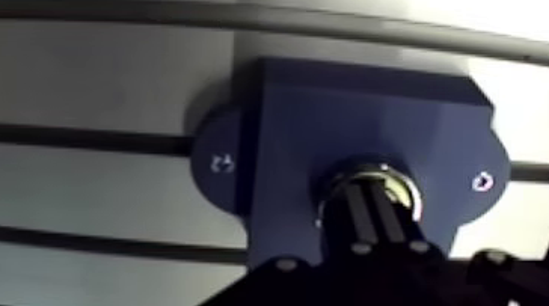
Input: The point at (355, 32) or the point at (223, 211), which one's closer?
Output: The point at (355, 32)
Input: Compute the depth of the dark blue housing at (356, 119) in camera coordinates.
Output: 17.7 cm
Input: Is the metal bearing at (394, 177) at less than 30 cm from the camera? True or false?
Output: True
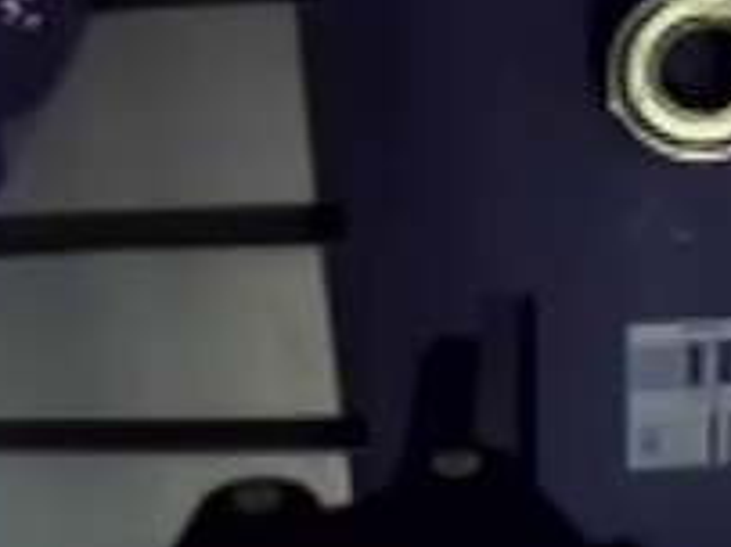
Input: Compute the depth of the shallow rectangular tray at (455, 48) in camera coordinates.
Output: 24.4 cm
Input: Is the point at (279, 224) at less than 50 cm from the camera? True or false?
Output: True
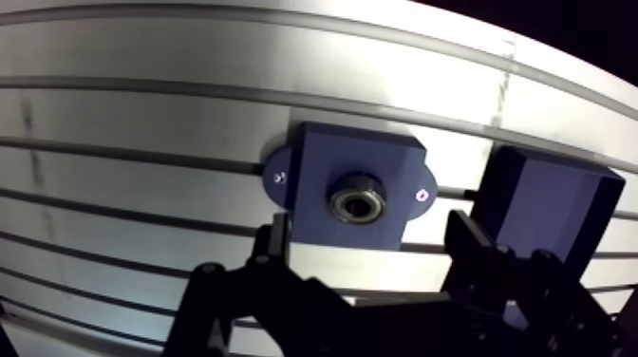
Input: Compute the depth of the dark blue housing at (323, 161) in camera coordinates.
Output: 21.4 cm
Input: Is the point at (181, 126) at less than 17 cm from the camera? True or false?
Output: False
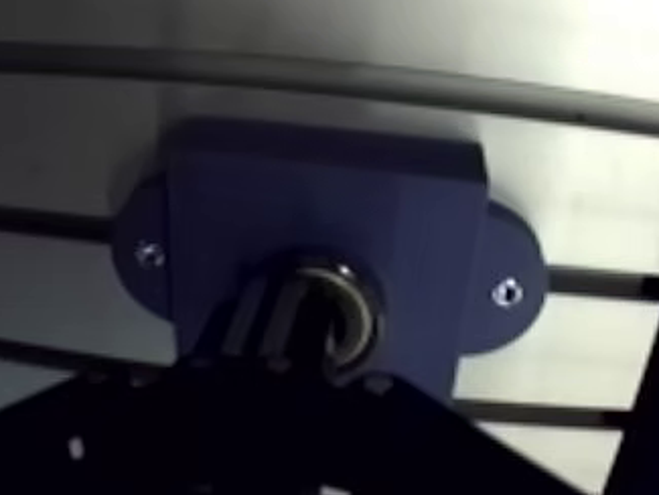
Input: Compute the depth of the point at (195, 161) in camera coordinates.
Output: 17.8 cm
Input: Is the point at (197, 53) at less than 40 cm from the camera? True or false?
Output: True
